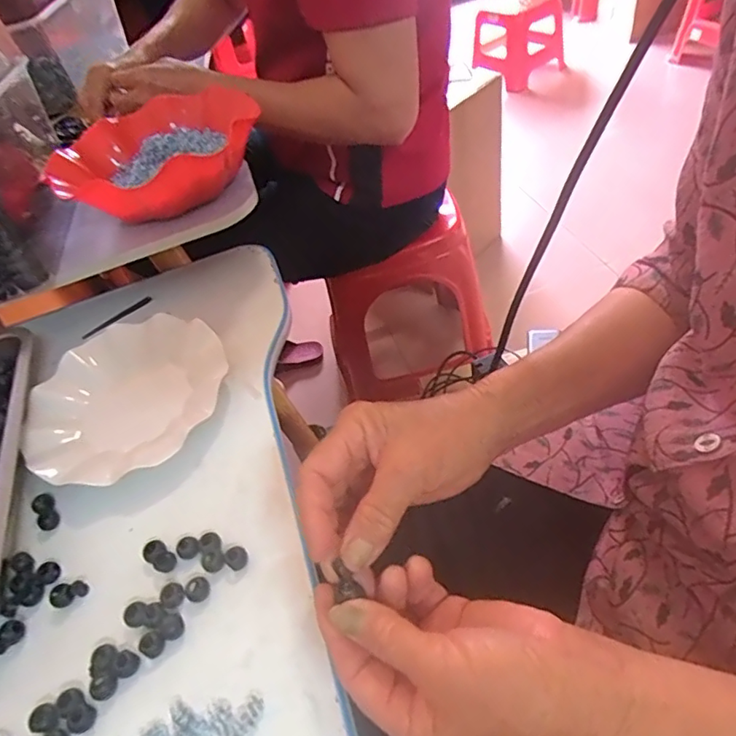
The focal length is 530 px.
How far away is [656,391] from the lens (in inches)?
13.03

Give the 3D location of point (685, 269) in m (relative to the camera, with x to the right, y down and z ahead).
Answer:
(0.215, -0.067, 0.360)

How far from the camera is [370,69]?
0.618m

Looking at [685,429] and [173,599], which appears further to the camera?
[173,599]

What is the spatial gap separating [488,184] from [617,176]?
47.29 inches

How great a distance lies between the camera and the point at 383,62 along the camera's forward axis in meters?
0.615

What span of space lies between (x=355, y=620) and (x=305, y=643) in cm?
8.0

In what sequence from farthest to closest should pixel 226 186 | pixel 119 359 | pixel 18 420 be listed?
pixel 226 186
pixel 119 359
pixel 18 420

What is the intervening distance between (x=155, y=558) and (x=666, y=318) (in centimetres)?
38.9

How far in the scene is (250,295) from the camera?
56.2cm

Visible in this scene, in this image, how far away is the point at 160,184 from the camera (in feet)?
1.576

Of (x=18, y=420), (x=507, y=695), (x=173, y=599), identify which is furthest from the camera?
(x=18, y=420)

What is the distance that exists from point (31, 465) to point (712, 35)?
2.616 m

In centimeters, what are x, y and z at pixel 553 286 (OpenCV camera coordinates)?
(51.0, -22.3, 146.3)

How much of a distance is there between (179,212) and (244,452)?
0.268m

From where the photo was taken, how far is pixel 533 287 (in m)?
1.439

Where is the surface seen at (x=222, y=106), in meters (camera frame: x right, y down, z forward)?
(-0.166, -0.300, 0.609)

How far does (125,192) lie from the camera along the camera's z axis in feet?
1.523

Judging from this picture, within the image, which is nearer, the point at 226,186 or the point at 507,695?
the point at 507,695

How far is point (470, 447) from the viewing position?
0.986 feet

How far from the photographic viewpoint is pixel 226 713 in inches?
12.09

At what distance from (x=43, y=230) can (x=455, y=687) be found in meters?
0.568

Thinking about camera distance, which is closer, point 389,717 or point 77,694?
point 389,717
